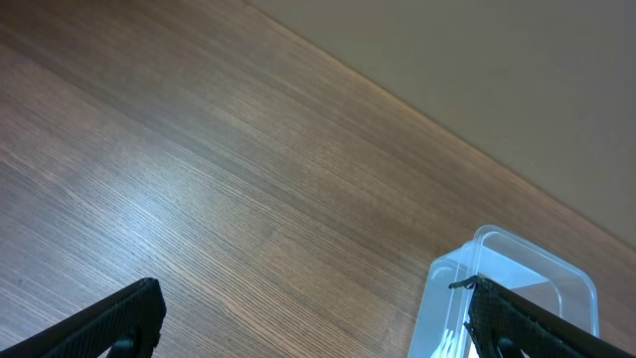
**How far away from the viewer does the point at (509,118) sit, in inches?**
16.9

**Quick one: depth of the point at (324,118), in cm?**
45.4

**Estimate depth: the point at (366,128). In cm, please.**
46.4

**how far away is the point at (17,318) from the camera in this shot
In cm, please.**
27.8

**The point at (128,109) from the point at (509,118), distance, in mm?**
488

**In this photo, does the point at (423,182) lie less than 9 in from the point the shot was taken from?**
No

